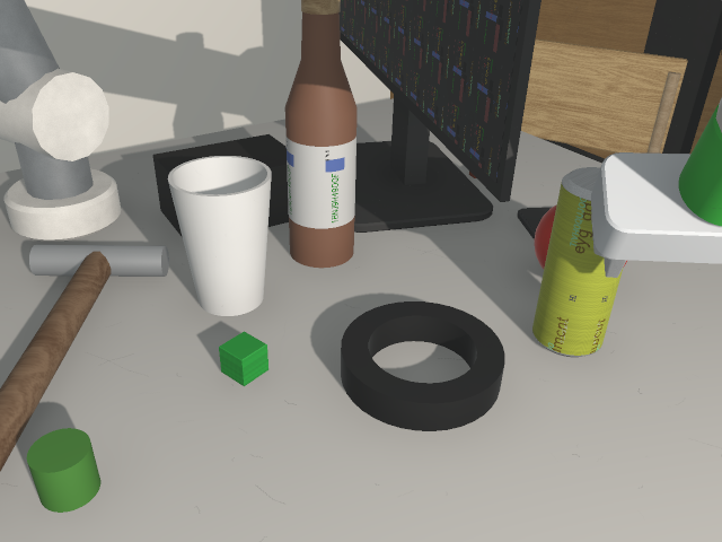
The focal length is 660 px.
what depth is the hammer @ column 65, row 320 at
Answer: 48.3 cm
Which object lies further away from the lens, the can @ column 574, row 276 or pixel column 28, row 138?
Answer: Pixel column 28, row 138
Compute the depth of the cup @ column 225, row 229 in camera coordinates.
Answer: 48.3 cm
depth of pixel column 333, row 323
Answer: 52.8 cm
How long would a straight line from pixel column 160, row 259 to the can @ column 574, row 276 be?
Answer: 33.5 cm
In this picture, how far from the camera is pixel column 512, row 168?
Answer: 47.2 cm
